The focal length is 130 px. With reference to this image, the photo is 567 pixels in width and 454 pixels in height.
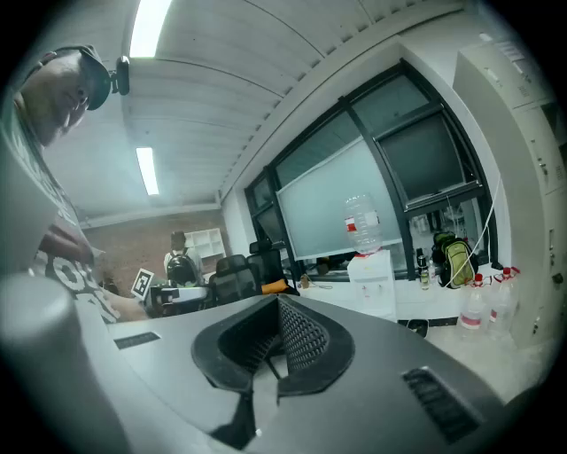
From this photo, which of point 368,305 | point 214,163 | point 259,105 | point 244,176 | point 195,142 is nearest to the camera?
point 368,305

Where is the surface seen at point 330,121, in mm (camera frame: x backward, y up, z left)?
(-1500, 1449, -646)

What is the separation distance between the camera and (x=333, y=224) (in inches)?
66.84

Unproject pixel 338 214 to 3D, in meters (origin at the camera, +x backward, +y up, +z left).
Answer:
(-1.621, 0.173, -0.711)

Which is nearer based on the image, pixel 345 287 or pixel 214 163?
pixel 345 287

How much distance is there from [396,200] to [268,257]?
1717mm

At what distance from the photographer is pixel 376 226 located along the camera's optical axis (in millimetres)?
818

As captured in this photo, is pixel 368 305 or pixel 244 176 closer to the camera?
pixel 368 305

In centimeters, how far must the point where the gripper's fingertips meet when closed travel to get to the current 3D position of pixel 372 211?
96.5

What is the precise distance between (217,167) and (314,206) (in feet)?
6.57

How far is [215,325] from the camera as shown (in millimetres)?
62

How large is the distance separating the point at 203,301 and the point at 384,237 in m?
1.64

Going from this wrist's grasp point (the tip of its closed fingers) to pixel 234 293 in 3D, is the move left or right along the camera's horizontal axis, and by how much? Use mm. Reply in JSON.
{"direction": "left", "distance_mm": 463}

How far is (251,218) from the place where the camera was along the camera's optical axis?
296.4 centimetres

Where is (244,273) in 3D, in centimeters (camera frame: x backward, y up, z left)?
(-130.1, -46.7, 38.6)

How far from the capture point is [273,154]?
2.14 meters

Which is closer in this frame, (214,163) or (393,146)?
(393,146)

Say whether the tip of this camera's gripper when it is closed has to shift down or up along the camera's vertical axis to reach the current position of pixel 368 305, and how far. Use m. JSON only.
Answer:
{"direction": "down", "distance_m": 0.524}

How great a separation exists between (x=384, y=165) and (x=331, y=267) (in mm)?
1811

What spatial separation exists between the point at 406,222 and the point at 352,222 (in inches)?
28.00

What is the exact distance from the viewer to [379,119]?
3.519ft

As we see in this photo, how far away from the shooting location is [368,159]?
1.24 metres

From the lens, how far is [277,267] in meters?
1.89

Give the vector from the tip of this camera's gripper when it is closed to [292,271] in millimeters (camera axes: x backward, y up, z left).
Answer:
(-2119, -701, -178)

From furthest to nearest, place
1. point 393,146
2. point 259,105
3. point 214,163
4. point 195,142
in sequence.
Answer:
point 214,163 → point 195,142 → point 259,105 → point 393,146

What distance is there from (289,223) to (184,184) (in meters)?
2.35

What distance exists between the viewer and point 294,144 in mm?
1905
